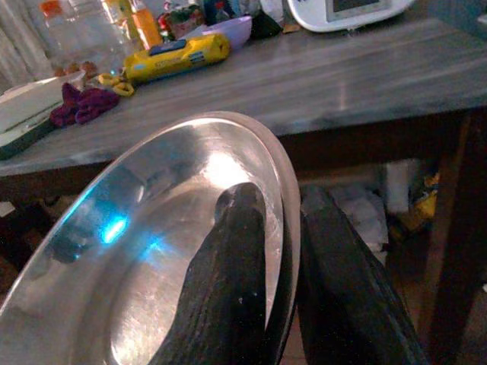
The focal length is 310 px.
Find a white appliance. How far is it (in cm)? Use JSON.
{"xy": [318, 15], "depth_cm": 64.2}
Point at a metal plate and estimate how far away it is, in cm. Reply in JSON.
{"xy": [93, 298], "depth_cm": 16.9}
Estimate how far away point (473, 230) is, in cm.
45.3
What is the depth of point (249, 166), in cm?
14.1
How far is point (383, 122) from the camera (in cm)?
35.7
